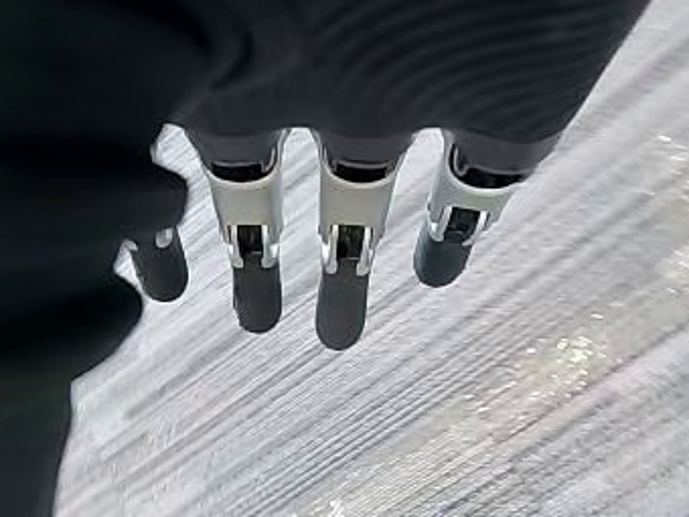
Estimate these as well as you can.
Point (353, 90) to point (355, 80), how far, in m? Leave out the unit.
0.002

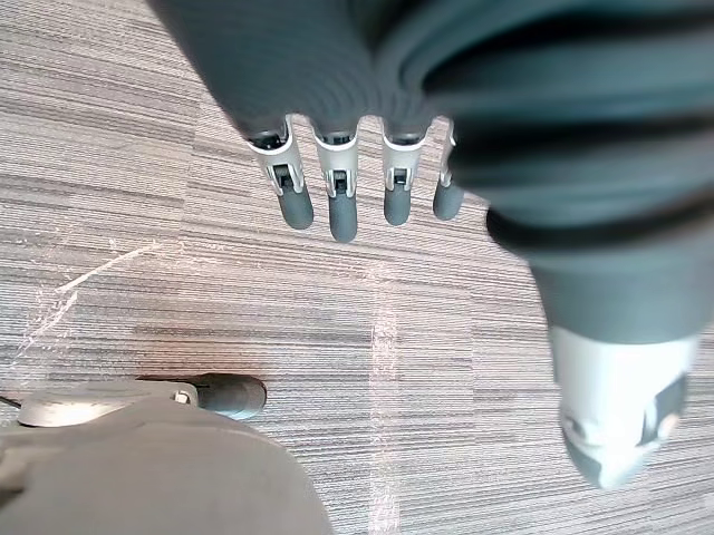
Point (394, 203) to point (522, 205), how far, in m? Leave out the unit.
0.115

